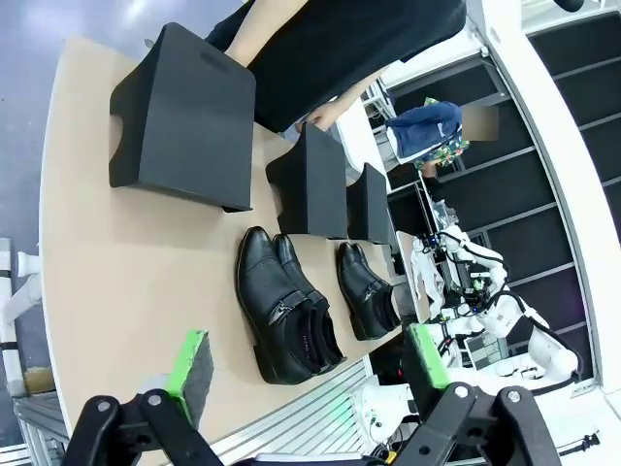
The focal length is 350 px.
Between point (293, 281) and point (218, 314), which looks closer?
point (218, 314)

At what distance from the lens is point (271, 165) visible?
0.760 m

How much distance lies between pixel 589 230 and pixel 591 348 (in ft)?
5.293

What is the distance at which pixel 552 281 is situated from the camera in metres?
3.968

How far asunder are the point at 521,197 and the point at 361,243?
13.849 ft

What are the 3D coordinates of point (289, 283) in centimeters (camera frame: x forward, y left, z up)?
(57.0, 3.3, -7.4)

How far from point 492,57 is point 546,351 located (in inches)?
204.88

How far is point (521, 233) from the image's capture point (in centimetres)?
425.6

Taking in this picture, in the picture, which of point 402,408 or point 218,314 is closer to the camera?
point 218,314

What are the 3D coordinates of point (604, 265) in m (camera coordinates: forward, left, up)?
(3.370, -3.793, -0.347)

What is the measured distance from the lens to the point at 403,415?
1035 mm

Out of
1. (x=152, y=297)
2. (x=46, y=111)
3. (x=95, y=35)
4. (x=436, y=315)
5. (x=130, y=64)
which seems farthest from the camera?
(x=436, y=315)

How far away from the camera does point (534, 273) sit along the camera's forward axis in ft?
13.534

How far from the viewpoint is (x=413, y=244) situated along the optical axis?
2549 mm

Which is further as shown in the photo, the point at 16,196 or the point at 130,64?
the point at 16,196

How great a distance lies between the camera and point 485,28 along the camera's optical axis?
13.727 feet

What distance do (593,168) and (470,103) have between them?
210.5 cm

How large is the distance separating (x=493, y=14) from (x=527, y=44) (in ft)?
2.336

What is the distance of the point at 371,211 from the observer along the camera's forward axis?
108.2 centimetres

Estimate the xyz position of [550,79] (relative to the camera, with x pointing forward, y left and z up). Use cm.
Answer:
(382.0, -344.1, 227.7)

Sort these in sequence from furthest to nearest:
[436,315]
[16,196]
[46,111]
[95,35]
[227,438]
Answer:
[436,315] → [95,35] → [46,111] → [16,196] → [227,438]

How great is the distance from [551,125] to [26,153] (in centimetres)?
537.7

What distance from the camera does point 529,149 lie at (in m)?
4.219
